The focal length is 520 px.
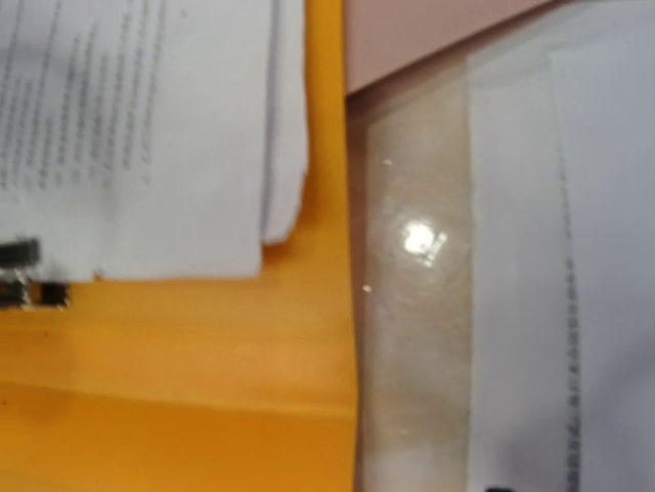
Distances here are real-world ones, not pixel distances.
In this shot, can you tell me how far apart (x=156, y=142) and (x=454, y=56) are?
0.105 metres

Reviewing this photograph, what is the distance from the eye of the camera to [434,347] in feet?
0.491

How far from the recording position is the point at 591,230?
14.2 cm

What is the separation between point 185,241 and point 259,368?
4.7cm

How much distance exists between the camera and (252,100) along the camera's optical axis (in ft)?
0.534

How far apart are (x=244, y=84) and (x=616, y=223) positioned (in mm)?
123

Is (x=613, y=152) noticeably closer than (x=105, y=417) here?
Yes

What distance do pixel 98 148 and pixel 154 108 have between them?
0.027 metres

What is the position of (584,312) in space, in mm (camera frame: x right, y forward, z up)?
(75, 139, -19)

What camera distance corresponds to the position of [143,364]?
0.573ft

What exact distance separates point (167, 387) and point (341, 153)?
0.097 m

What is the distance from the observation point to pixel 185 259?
0.535ft

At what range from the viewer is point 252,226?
156 mm

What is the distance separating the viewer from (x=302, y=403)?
0.157 metres

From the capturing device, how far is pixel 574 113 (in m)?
0.149

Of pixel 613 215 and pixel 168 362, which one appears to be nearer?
pixel 613 215

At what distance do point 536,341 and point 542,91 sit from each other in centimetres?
7.7

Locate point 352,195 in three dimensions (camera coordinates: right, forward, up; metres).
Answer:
(0.010, 0.166, 0.016)

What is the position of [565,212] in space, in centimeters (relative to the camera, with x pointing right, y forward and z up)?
(7.2, 14.5, 1.0)

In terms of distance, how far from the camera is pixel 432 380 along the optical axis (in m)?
0.148

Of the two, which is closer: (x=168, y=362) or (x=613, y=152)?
(x=613, y=152)
